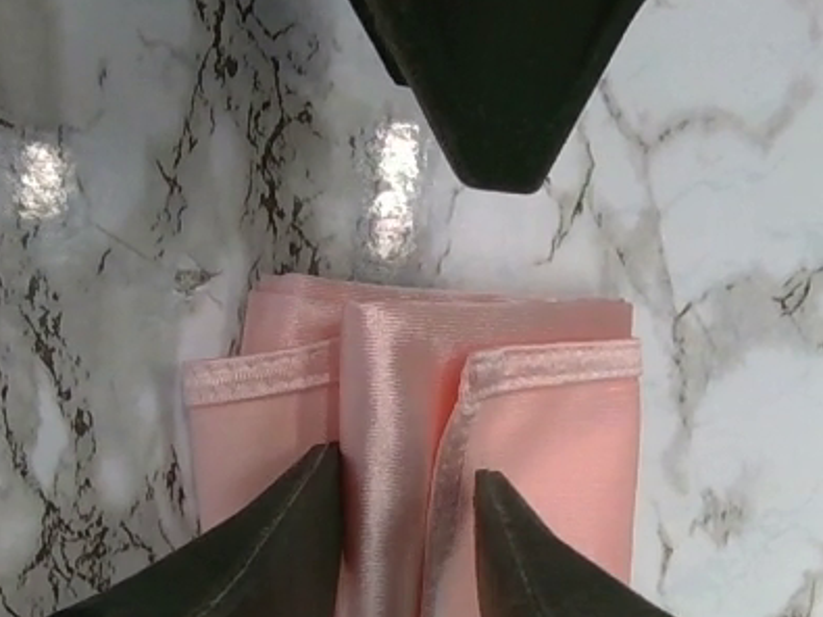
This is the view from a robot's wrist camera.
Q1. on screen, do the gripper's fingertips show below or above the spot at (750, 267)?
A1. below

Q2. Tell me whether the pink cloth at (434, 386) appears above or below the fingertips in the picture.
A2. above

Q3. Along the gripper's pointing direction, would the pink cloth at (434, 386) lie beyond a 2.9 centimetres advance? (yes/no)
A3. no

